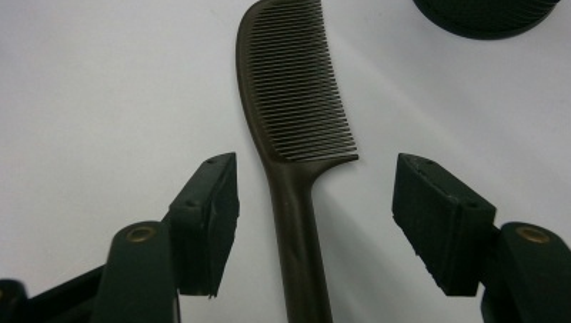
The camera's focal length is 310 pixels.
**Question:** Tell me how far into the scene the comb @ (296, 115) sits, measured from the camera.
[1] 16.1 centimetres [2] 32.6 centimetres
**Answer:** [1]

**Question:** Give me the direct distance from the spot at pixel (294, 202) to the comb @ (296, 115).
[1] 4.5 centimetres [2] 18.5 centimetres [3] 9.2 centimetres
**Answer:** [1]

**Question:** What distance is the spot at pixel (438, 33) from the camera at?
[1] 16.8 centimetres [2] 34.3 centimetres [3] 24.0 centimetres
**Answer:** [1]

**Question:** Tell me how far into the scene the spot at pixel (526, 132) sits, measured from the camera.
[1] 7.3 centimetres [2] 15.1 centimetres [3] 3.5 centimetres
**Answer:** [2]

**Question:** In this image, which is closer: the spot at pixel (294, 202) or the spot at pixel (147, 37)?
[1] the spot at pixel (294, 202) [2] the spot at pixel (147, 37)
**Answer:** [1]

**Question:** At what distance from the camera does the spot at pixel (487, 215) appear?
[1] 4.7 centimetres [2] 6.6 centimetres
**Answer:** [2]

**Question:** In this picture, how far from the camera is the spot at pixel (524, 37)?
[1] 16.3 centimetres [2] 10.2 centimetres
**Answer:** [1]

